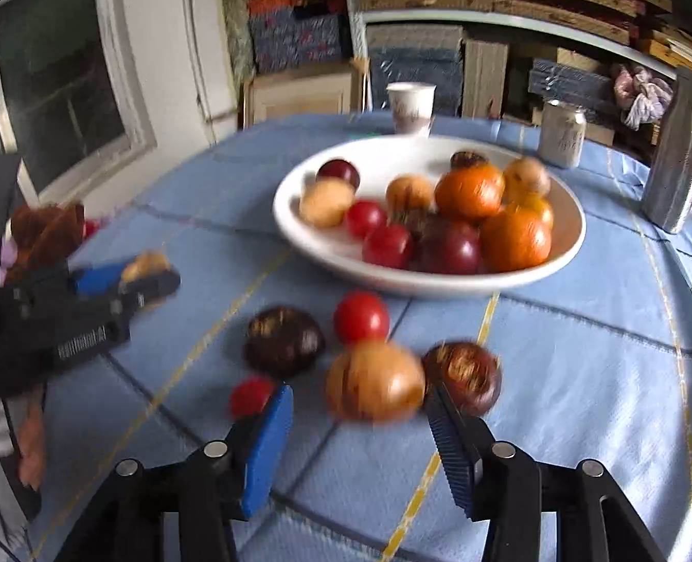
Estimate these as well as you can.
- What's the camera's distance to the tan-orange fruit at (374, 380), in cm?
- Roughly 11.5 cm.
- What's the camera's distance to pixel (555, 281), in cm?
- Roughly 19.2 cm.
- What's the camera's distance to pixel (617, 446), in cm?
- Roughly 10.0 cm.
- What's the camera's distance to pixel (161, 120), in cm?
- Roughly 109.4 cm.
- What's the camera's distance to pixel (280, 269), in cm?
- Roughly 23.6 cm.
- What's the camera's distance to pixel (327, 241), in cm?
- Roughly 23.3 cm.
